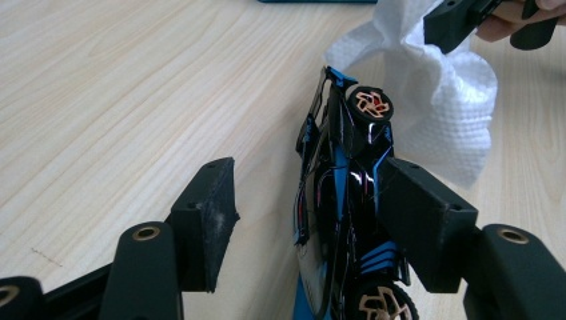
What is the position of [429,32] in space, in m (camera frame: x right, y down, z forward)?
(0.064, -0.056, 0.126)

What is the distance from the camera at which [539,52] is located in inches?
11.85

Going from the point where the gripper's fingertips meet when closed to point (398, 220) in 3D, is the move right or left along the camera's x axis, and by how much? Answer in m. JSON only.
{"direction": "right", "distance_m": 0.024}

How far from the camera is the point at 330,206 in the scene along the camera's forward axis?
0.100 meters

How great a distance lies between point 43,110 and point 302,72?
7.31 inches

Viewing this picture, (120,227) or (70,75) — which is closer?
(120,227)

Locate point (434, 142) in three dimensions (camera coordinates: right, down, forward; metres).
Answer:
(0.083, -0.010, 0.159)

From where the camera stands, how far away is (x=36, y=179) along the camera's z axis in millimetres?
164

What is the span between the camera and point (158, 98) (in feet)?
0.679

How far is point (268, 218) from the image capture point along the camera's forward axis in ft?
0.553

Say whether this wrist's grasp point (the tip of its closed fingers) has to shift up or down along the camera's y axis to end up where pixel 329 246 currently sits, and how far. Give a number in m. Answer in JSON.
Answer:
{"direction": "down", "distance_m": 0.020}

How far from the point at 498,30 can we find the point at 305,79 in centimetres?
13.5

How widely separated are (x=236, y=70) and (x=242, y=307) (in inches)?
6.76

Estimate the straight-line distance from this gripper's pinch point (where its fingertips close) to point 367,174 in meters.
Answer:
0.024

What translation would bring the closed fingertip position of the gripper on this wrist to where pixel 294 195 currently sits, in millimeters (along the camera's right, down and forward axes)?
(-3, 14, 64)

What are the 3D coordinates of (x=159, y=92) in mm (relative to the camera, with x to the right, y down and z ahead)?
(-90, -49, 210)

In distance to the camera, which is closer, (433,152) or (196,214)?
(196,214)

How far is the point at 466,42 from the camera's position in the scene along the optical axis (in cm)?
13.9

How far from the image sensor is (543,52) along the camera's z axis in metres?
0.302

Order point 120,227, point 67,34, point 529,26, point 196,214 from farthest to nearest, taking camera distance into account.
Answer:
point 67,34
point 529,26
point 120,227
point 196,214

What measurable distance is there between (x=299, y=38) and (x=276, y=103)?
0.086 metres

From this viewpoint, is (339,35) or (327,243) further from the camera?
(339,35)

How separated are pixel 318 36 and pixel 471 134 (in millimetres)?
170

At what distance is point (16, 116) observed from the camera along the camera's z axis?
0.185m

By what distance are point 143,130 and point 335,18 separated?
0.214 m

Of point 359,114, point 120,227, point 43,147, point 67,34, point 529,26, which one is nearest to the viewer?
point 359,114

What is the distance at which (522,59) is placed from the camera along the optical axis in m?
0.291
